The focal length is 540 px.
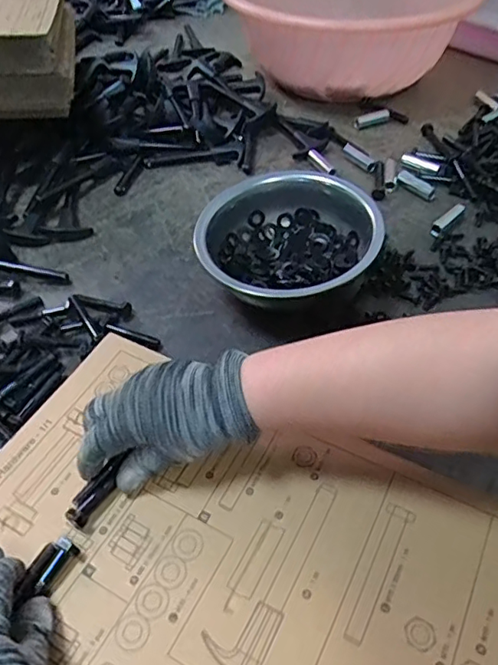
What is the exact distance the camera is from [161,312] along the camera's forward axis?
1.766 feet

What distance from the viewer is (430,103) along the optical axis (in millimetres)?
851

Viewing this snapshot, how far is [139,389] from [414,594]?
0.710 feet

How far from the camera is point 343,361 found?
12.74 inches

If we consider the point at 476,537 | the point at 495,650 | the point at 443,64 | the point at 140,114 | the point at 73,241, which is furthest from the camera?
the point at 443,64

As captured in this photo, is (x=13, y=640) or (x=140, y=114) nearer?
(x=13, y=640)

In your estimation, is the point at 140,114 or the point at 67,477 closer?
the point at 67,477

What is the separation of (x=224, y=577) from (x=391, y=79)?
701 millimetres

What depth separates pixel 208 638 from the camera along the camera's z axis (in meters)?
0.320

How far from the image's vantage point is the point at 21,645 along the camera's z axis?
279 mm

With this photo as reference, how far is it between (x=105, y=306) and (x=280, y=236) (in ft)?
0.663

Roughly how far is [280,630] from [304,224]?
40.2 centimetres

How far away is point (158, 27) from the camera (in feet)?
3.426

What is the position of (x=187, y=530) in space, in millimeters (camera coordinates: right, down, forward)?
(-42, 134, 365)

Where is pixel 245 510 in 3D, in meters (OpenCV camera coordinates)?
(-0.002, 0.123, 0.373)

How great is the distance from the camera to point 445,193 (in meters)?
0.653

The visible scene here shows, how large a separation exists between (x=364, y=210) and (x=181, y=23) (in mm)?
755

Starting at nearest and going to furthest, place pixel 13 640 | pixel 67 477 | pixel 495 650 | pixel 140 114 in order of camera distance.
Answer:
1. pixel 13 640
2. pixel 495 650
3. pixel 67 477
4. pixel 140 114

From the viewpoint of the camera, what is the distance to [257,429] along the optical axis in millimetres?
350

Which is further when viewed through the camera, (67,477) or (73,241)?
(73,241)

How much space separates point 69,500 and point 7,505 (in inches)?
1.77

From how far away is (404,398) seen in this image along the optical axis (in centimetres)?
30.9

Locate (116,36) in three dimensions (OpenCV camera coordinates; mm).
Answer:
(-249, -557, 1020)
